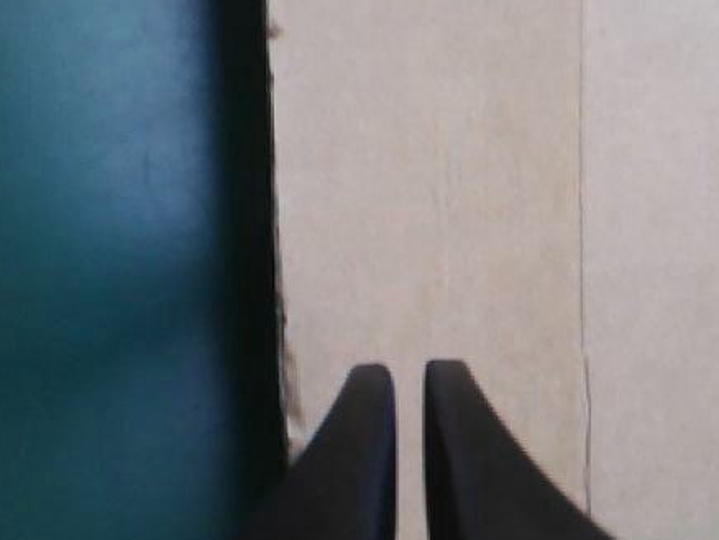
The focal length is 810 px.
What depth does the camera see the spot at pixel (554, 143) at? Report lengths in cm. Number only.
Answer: 21.6
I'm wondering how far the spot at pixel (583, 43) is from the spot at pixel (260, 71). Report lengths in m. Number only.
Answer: 0.091
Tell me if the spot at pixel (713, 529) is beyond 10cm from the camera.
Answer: Yes.
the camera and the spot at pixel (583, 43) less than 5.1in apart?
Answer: No.
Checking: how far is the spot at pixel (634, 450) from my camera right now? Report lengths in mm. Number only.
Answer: 241
